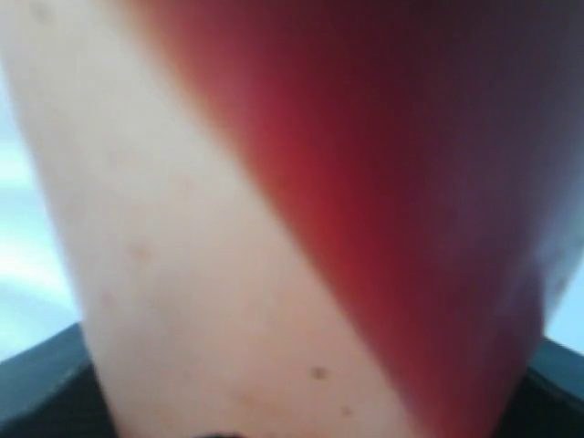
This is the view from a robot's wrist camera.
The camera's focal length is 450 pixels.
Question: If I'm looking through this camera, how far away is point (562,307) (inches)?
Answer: approx. 11.8in

